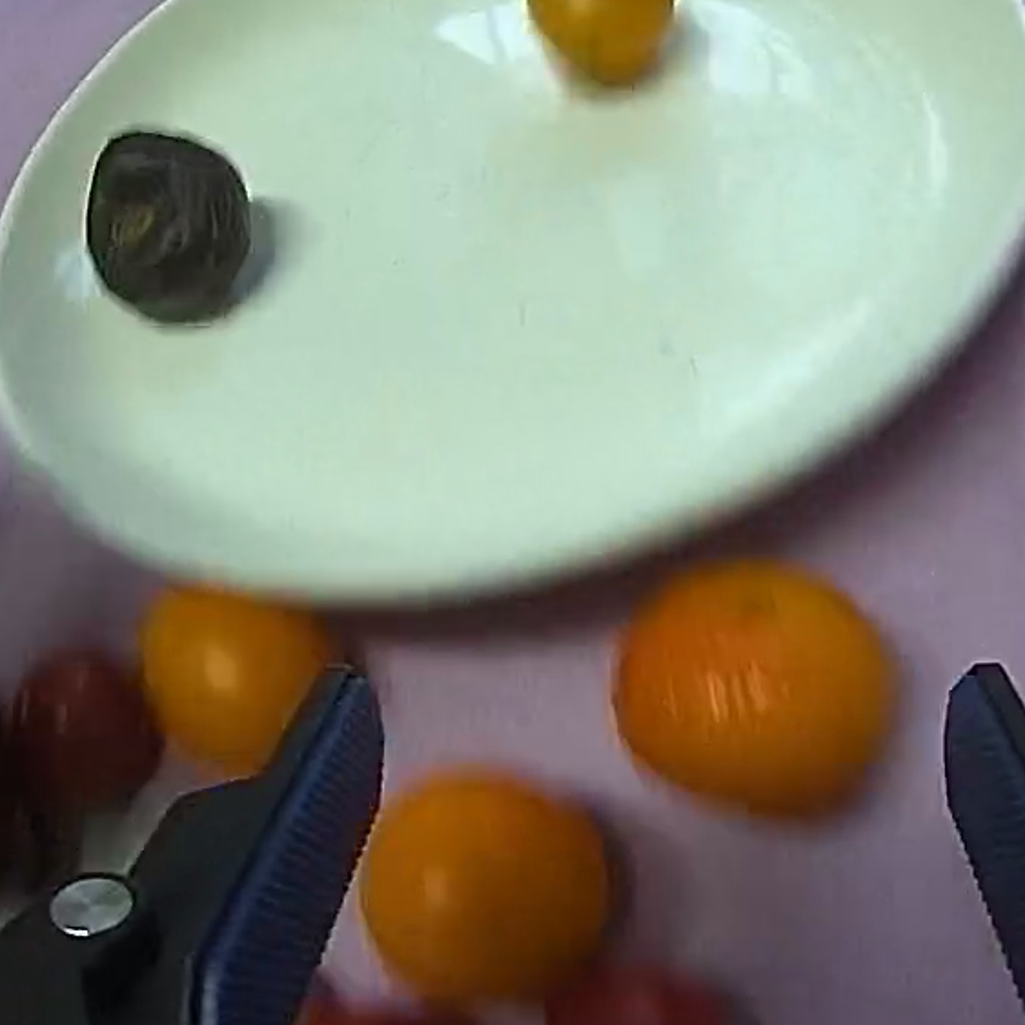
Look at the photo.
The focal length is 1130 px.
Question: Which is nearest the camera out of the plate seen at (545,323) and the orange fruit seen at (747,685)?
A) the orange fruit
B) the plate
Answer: A) the orange fruit

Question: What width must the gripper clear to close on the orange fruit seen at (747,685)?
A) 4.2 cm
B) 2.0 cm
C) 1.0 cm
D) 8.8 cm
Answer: A) 4.2 cm

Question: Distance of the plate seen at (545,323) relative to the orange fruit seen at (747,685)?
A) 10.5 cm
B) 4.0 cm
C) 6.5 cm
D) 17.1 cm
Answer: A) 10.5 cm

